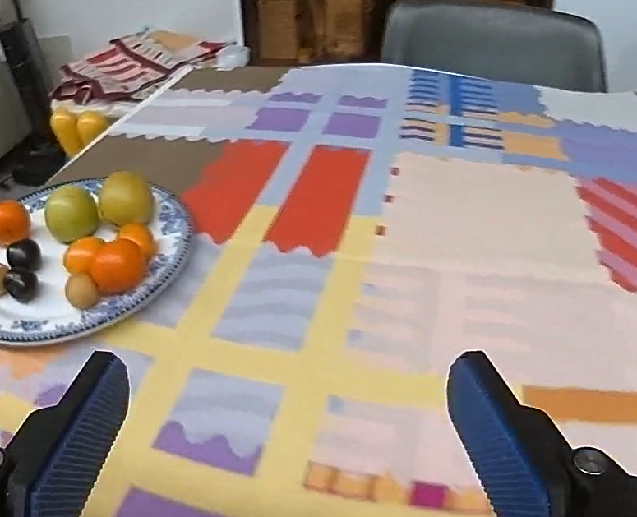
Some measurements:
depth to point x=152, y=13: 162.7 cm
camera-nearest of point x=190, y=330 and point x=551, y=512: Point x=551, y=512
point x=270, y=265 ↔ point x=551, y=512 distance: 31.7 cm
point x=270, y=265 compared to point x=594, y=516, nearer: Point x=594, y=516
